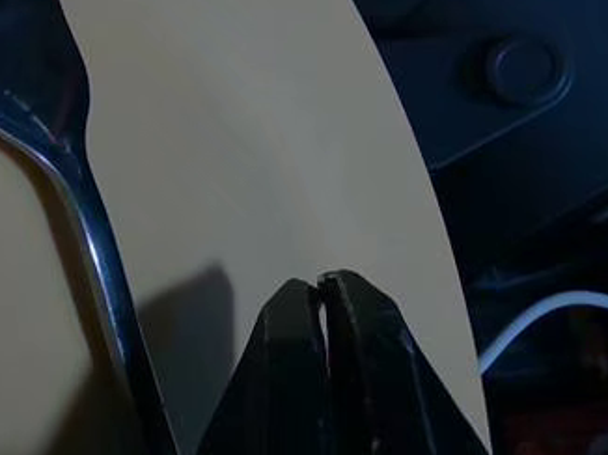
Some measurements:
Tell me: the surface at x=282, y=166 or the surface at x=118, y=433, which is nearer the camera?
surface at x=118, y=433
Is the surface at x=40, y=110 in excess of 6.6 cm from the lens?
Yes
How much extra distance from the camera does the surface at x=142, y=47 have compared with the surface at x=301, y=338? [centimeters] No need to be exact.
6
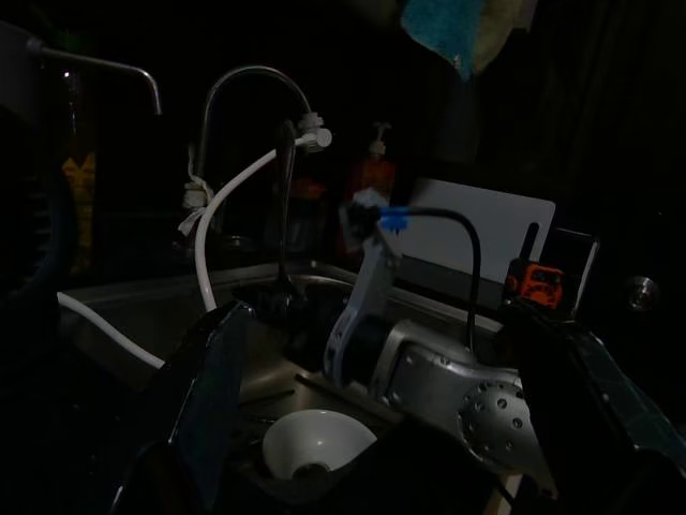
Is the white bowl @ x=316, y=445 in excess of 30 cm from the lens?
Yes
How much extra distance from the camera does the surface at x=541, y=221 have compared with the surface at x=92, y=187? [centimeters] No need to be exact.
34
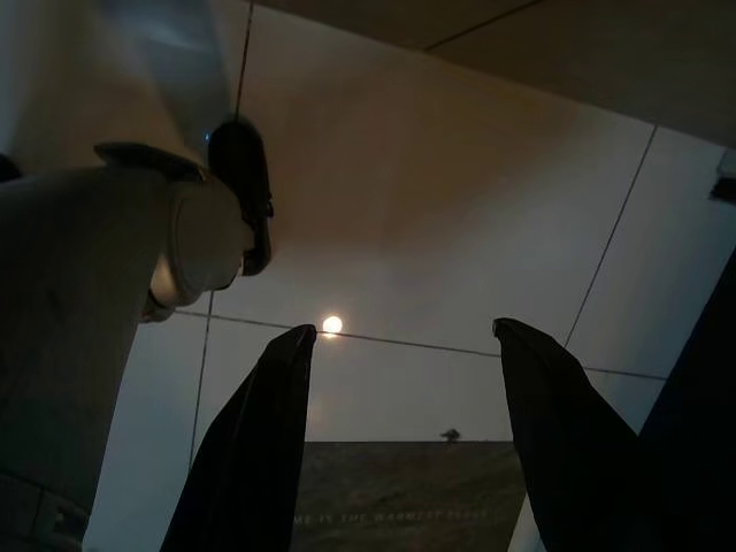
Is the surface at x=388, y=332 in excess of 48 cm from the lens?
Yes
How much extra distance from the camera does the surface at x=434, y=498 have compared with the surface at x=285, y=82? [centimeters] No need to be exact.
29
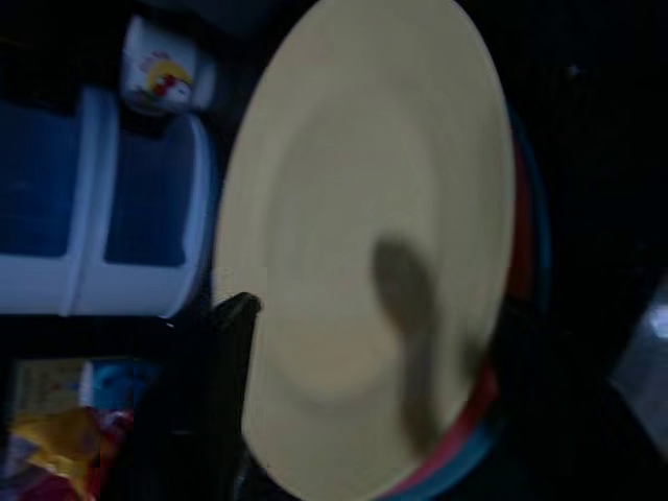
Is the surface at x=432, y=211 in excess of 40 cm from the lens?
No
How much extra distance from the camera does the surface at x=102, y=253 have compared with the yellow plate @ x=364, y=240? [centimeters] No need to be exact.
19
